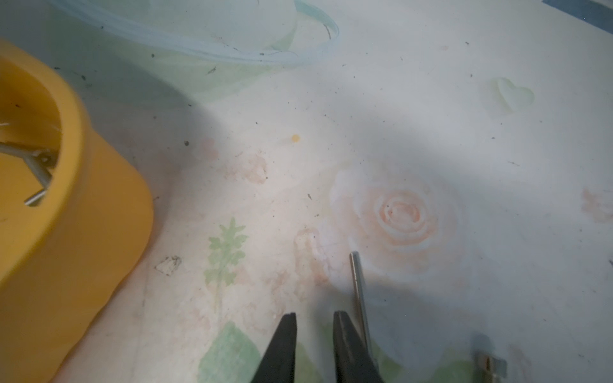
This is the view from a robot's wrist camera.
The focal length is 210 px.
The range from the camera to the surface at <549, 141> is 17.4 centimetres.
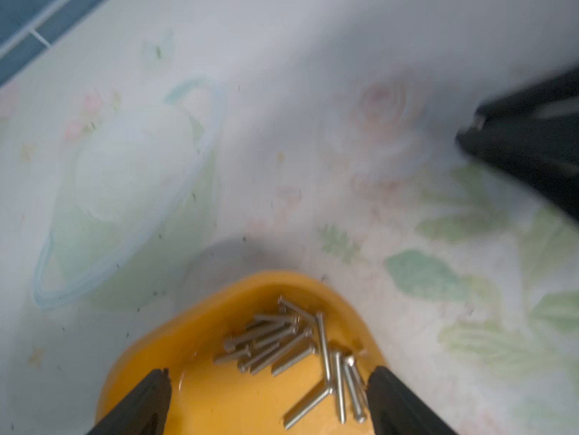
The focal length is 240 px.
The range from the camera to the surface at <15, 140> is 27.3 centimetres.
